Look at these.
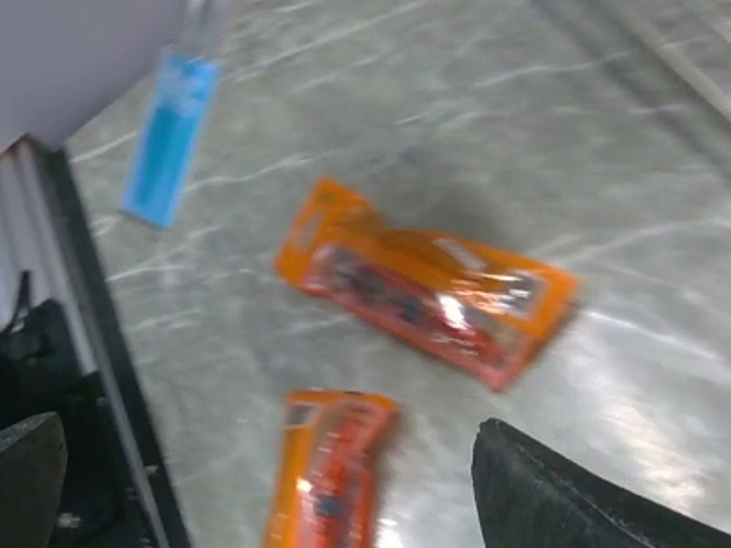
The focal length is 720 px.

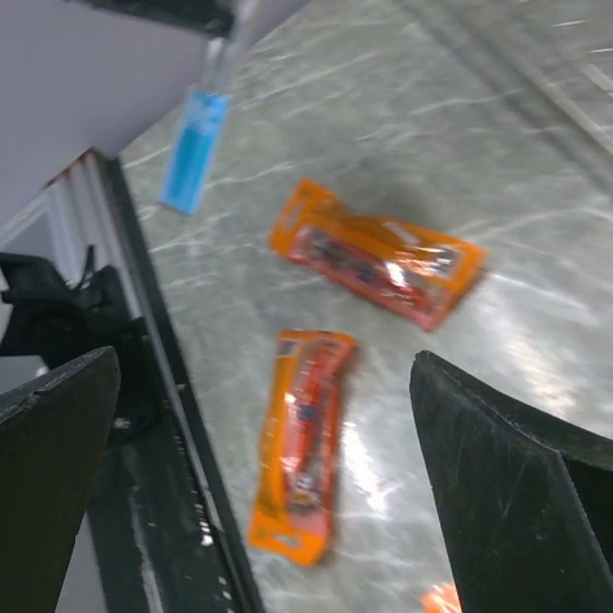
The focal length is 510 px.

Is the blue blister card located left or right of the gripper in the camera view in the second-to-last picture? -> Left
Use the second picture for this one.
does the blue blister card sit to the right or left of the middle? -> Left
